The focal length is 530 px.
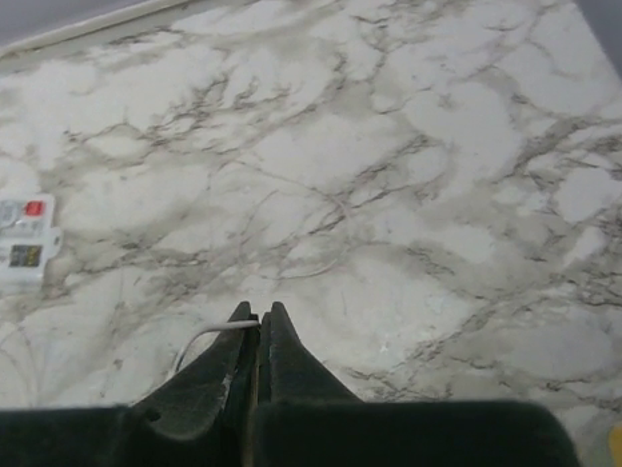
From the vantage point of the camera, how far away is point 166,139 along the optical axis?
1.457ft

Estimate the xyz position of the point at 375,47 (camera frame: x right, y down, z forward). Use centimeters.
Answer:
(5.7, -16.4, 46.7)

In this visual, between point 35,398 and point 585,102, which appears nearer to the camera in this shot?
point 35,398

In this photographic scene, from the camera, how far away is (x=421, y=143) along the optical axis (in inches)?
17.23

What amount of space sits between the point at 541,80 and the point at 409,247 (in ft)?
0.62

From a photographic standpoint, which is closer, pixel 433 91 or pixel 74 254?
pixel 74 254

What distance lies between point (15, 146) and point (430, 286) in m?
0.37

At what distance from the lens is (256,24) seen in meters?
0.48

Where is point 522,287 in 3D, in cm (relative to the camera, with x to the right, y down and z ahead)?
(15.9, 4.1, 40.0)

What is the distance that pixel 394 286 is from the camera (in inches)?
15.85

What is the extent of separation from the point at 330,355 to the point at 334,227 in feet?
0.33

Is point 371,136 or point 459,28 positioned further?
point 459,28

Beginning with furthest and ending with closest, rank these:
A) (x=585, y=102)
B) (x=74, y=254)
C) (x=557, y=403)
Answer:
(x=585, y=102), (x=74, y=254), (x=557, y=403)

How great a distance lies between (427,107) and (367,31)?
9.1 cm

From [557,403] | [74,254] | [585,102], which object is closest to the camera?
[557,403]

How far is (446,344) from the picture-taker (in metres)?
0.39

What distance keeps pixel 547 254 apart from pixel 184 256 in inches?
11.10

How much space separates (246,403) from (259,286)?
32.4cm

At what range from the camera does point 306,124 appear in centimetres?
44.5

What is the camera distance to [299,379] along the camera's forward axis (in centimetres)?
8.8

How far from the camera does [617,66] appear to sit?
0.47m

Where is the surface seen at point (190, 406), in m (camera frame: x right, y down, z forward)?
(-0.018, 0.026, 0.076)

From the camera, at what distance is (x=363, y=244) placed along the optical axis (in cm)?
41.3
